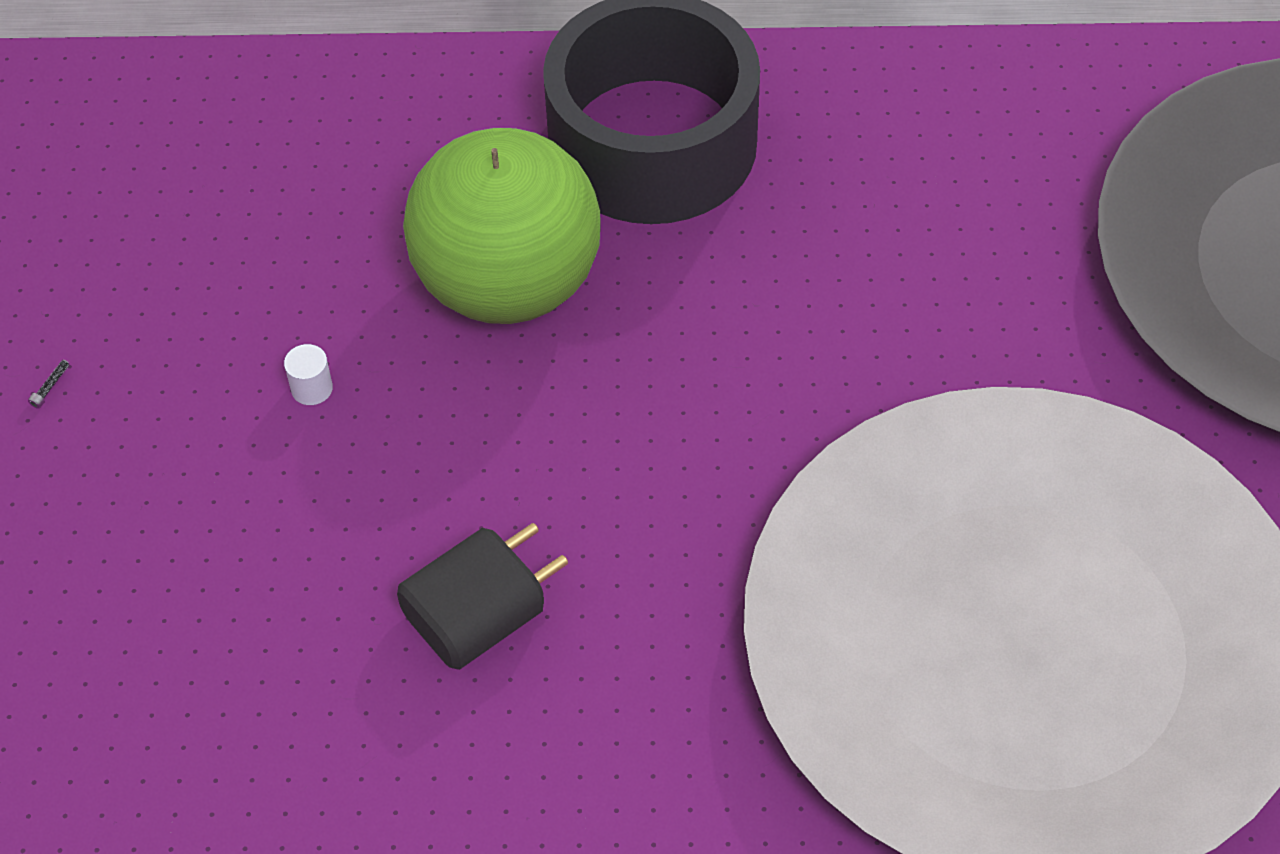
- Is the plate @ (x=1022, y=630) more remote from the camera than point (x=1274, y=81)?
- nope
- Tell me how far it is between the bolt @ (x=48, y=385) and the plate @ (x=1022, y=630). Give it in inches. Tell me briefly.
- ~16.3 inches
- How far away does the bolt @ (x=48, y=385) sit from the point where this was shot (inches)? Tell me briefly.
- Somewhere near 36.2 inches.
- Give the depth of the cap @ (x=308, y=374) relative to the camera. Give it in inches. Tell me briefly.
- About 35.6 inches from the camera.
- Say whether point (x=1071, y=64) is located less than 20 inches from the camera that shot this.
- nope
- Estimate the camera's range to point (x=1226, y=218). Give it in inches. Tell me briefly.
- 37.8 inches from the camera.
